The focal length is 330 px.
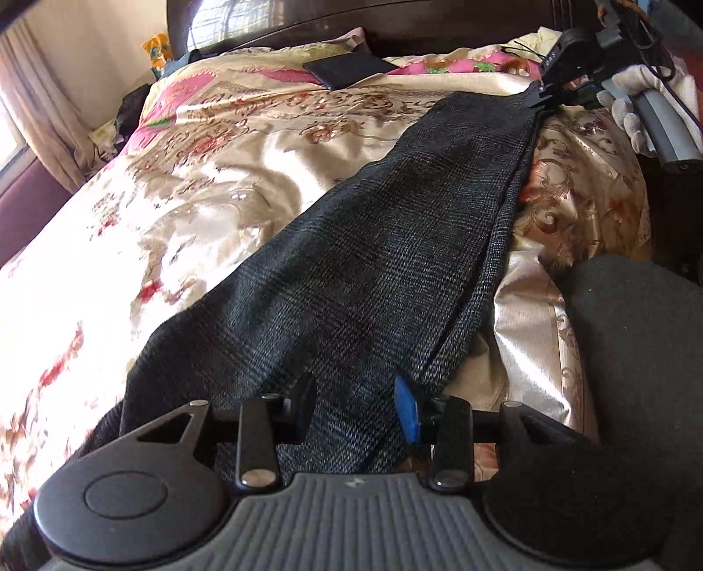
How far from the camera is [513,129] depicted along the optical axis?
0.262m

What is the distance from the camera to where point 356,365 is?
6.99 inches

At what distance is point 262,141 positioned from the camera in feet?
1.580

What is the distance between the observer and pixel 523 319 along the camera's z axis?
0.527 feet

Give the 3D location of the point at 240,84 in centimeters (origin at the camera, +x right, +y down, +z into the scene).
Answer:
(-26.2, -51.6, 61.1)

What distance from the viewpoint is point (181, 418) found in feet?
0.281

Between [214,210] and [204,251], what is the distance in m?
0.075

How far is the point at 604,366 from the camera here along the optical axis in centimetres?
12.9

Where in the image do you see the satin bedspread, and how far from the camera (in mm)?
(198, 185), 457 mm

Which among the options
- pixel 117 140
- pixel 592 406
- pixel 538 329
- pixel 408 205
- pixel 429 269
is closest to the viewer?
pixel 592 406

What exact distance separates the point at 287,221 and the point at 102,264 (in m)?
0.321

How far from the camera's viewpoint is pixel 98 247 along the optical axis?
0.433 metres

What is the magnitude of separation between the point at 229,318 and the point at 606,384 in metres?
0.223

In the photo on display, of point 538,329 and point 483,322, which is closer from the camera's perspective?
point 538,329

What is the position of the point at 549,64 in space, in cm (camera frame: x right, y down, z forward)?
(19.7, -24.0, 21.7)

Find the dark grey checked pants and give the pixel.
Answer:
(396, 272)

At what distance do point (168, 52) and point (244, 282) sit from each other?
171.3cm

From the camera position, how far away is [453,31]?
57.3cm

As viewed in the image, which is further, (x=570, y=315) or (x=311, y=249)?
(x=311, y=249)
